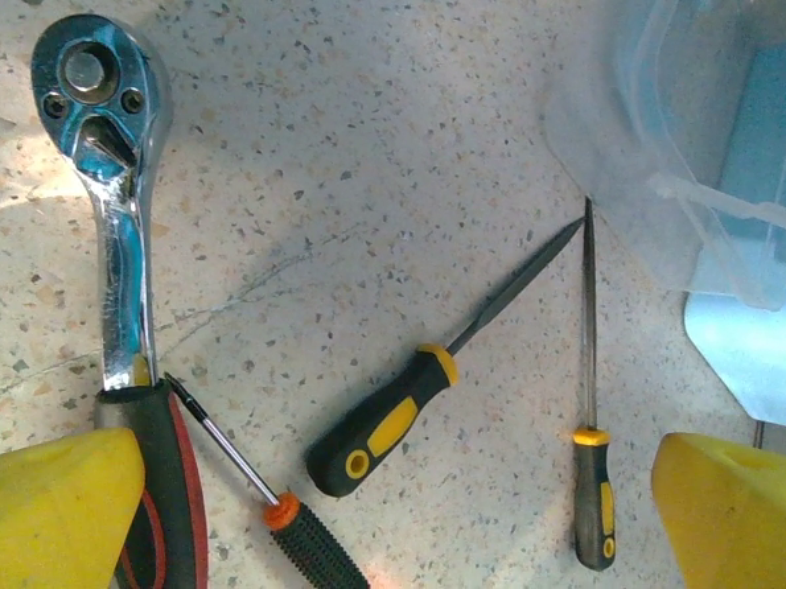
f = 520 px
Query: Swiping the clamped wrench near 99,79 toward the gripper: right or left, from the camera's view?
A) left
B) right
Result: B
Query: In the camera image, which way does the gripper travel when it goes straight from the thin screwdriver near 299,530 over to the clamped wrench near 99,79: left or right?
A) left
B) right
Result: A
Query: Once the picture is rotated 180 degrees, which would have the larger top-origin y pixel value, the black-and-yellow screwdriver near 345,456 or the clamped wrench near 99,79?
A) the black-and-yellow screwdriver
B) the clamped wrench
Result: B
Query: If this image loads line by line from the bottom up, which of the black-and-yellow screwdriver near 345,456 or the clamped wrench near 99,79 appears on screen first?
A) the clamped wrench
B) the black-and-yellow screwdriver
Result: B
